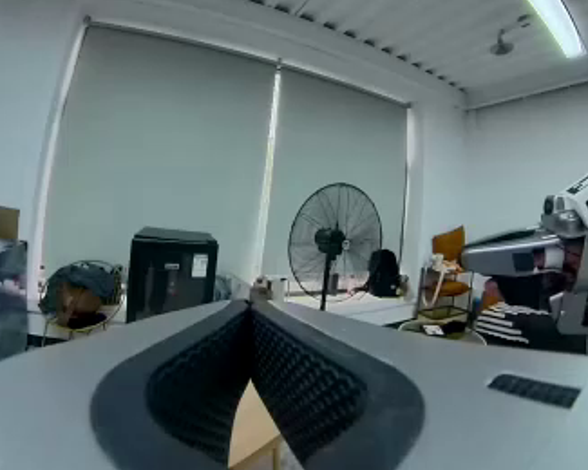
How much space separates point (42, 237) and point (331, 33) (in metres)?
3.050

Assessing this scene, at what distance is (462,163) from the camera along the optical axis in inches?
133.50

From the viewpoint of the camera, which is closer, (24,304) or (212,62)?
(24,304)

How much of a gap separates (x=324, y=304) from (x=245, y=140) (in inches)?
57.63

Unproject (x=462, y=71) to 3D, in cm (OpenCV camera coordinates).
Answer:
(209.4, -182.2, 267.3)

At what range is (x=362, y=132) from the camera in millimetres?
2782

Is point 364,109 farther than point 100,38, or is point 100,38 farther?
point 364,109

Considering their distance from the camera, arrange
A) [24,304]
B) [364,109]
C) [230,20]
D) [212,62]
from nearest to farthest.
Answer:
[24,304] < [230,20] < [212,62] < [364,109]

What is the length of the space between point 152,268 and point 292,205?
1.570 meters

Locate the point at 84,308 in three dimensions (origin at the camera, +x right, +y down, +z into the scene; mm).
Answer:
(-1224, 505, 1386)

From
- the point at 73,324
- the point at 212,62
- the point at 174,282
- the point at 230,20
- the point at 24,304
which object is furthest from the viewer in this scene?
the point at 212,62

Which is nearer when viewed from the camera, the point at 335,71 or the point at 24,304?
the point at 24,304

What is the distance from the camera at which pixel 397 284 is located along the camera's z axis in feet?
10.012

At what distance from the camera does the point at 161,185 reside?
1.937 m

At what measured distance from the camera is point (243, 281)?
2.240m

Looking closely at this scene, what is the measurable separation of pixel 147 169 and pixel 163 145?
228 millimetres

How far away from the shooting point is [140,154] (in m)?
1.819

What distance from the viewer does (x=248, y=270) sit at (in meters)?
2.380

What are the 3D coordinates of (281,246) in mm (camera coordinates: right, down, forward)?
(-112, 109, 2498)

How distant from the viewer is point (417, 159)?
3.063 metres

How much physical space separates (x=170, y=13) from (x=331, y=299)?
2971mm

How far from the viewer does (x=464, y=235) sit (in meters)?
3.254

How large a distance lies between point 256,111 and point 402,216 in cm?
209.3
